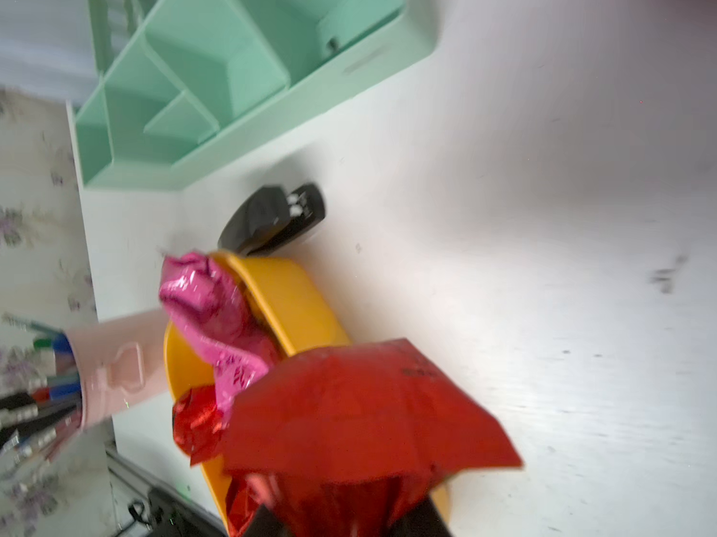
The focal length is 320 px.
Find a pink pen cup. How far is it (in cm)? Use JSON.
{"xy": [117, 348], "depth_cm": 30.7}
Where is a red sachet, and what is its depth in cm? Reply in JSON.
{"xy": [198, 415], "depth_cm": 23.0}
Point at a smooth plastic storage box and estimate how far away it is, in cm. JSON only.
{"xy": [227, 79], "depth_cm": 26.4}
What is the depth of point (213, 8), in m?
0.21
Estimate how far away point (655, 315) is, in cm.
14.0
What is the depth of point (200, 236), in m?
0.35
